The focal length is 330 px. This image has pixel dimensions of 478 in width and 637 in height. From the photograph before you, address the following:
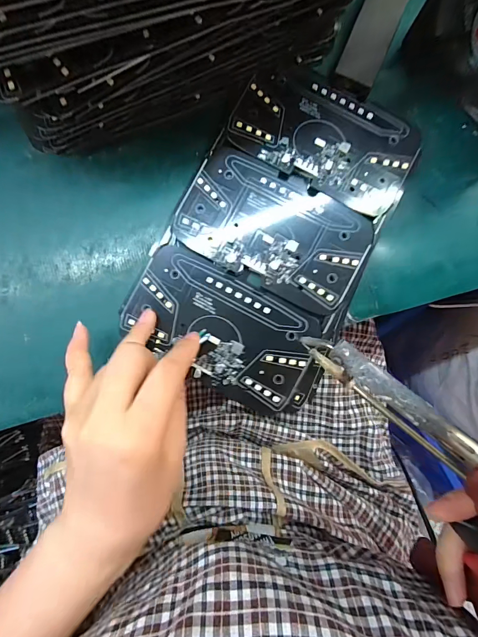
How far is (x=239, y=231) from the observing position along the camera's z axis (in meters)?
0.23

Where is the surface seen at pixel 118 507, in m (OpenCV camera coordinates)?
(-0.060, 0.094, 0.163)

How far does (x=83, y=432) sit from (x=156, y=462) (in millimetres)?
39

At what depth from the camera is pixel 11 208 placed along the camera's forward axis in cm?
23.6

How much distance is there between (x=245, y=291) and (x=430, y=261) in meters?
0.14

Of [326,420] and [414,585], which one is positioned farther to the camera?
[326,420]

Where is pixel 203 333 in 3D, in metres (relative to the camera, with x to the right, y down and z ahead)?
(-0.024, 0.010, 0.219)

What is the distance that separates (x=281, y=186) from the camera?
232mm

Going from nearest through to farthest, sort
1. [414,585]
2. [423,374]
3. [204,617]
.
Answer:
[204,617] < [414,585] < [423,374]

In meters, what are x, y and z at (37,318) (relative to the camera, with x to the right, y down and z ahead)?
(-0.143, 0.000, 0.234)

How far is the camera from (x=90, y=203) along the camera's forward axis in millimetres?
237

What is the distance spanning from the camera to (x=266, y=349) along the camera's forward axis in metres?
0.23

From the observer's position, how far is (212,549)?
0.631ft

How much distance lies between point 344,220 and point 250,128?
0.309 feet

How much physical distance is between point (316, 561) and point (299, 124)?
0.29 metres

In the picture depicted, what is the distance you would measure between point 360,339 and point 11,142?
1.133ft

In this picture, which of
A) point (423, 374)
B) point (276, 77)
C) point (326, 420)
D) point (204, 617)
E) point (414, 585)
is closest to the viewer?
point (204, 617)

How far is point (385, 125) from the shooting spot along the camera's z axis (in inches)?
9.36

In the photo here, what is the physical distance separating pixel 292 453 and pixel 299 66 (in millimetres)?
334

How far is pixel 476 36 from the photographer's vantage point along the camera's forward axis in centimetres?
20.6

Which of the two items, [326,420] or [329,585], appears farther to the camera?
[326,420]

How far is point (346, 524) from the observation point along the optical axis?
0.996ft

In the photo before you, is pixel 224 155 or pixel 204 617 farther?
pixel 224 155
